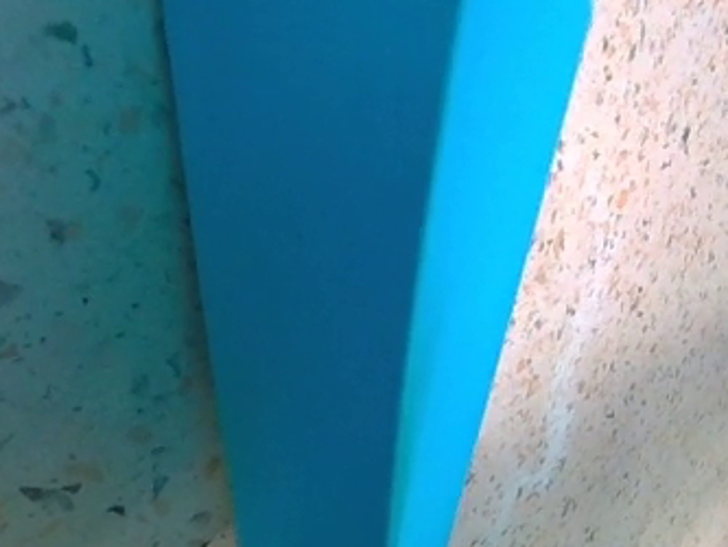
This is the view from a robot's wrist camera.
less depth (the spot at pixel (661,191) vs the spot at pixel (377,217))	The spot at pixel (377,217).
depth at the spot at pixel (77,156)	2.9 inches.
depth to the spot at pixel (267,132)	3.1 inches.
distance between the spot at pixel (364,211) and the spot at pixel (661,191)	4.7 inches.
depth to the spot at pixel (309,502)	3.8 inches.
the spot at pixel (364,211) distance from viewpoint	3.3 inches.
